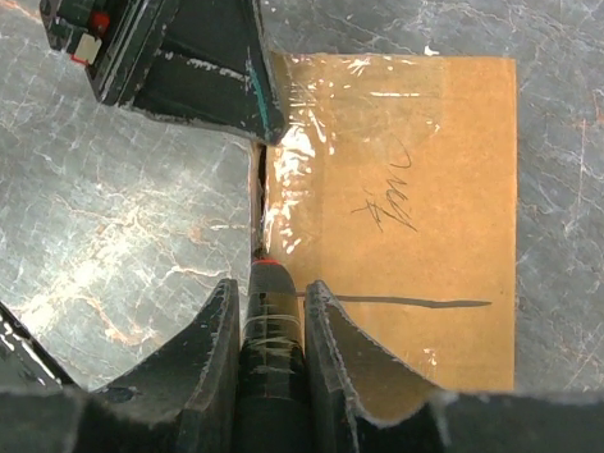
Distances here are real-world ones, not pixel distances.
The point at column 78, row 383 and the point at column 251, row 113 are 0.266 m apart.
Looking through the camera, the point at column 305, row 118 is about 0.243 m away.
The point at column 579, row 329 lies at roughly 0.399 m from the camera.
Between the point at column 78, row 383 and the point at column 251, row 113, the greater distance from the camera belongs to the point at column 78, row 383.
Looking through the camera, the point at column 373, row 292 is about 0.240 m away.
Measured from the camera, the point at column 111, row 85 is 0.179 m away.
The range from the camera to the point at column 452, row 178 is 0.242 m.
